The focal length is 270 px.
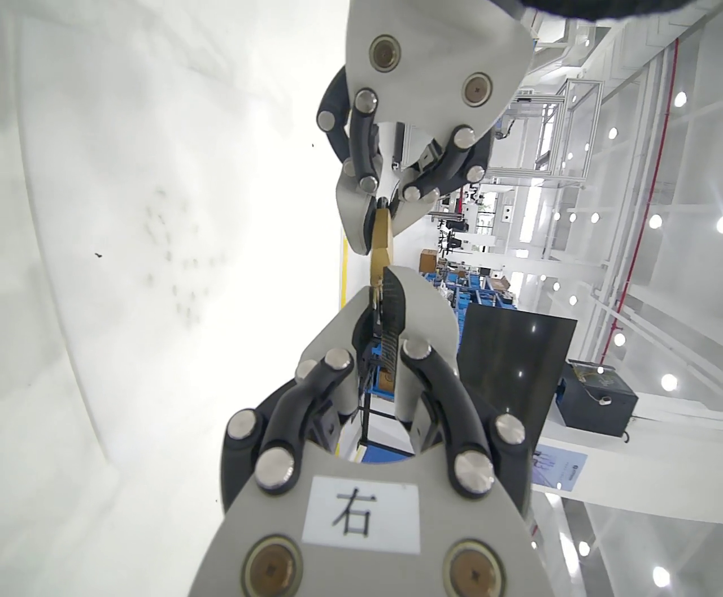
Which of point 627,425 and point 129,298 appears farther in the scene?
point 627,425

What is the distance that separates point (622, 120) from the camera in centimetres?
460.8

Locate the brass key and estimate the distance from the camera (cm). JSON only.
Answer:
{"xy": [376, 277], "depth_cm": 12.7}

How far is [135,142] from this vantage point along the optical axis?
0.18 meters

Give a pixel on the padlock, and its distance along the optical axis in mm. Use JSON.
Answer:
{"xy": [383, 228], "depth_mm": 138}

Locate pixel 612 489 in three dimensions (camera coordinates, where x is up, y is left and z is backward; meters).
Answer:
(-1.845, -2.230, -2.249)

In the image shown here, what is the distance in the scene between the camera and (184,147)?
213mm

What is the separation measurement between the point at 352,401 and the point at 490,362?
2.21m

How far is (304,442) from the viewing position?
2.57 inches

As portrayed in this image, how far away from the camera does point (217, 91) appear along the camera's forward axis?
0.755 ft

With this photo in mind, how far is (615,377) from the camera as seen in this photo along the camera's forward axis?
2445 millimetres

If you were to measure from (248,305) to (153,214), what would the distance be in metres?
0.14

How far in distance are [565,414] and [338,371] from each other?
3259mm

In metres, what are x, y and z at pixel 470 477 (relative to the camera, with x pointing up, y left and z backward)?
(-0.039, -0.021, -0.054)

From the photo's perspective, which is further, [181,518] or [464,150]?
[181,518]

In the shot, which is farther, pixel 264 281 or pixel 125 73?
pixel 264 281

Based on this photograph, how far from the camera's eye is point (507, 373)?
1975mm

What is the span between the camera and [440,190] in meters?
0.14

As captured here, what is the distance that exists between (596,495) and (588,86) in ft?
12.76
